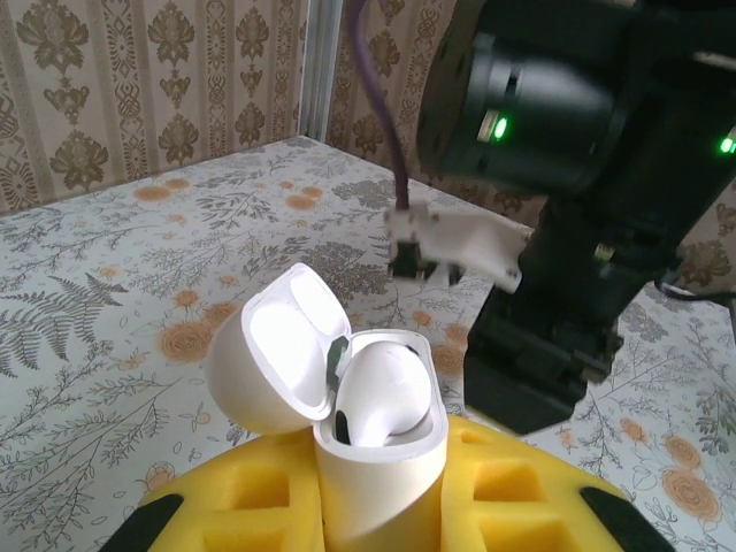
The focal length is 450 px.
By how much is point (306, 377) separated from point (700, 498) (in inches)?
15.25

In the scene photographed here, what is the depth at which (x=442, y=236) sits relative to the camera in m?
0.245

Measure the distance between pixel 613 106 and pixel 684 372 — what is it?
1.334 feet

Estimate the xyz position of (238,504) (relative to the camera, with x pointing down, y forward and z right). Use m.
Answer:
(0.037, 0.072, -0.021)

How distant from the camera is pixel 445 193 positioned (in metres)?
0.710

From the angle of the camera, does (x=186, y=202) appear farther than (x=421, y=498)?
Yes

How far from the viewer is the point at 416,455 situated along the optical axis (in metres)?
0.064

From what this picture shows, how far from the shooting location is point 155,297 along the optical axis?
1.305ft

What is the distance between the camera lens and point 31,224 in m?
0.452

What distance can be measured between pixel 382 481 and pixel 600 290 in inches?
6.78

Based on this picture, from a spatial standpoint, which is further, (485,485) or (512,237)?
(512,237)

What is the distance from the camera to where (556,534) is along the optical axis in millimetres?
60

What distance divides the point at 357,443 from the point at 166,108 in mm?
654

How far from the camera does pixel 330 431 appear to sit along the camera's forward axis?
0.236 feet

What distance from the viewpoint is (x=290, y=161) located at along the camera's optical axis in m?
0.704

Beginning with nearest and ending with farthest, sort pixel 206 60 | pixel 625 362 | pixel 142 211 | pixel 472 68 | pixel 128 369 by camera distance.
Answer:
pixel 472 68
pixel 128 369
pixel 625 362
pixel 142 211
pixel 206 60

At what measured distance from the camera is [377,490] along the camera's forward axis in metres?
0.065

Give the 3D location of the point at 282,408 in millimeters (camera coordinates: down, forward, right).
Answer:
(20, 69, -14)

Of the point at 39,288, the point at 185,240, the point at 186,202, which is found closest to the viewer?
the point at 39,288

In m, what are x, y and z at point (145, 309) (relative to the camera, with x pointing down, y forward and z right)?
(0.029, 0.383, -0.195)

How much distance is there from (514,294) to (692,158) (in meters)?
0.093

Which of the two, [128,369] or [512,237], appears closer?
[512,237]

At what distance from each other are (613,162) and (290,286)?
0.151m
